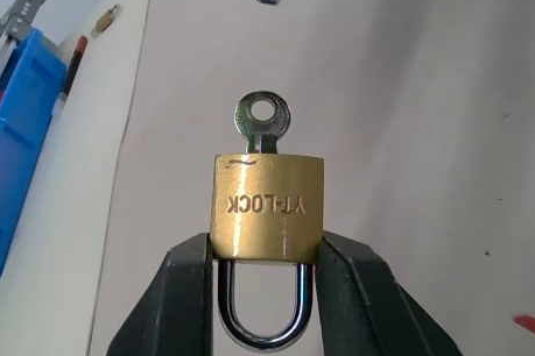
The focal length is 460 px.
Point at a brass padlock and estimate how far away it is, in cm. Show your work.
Pixel: (267, 193)
Edge pixels: (258, 350), (275, 95)
Size in pixels = √((275 − 258)² + (350 − 95)²) = 256 px
Physical size ≈ 5.8 cm
Distance from the camera = focal length × physical size ÷ size in pixels = 460 × 5.8 ÷ 256 = 10.4 cm
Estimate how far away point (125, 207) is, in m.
0.32
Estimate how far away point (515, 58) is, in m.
0.16
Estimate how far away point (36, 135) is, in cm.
52.3
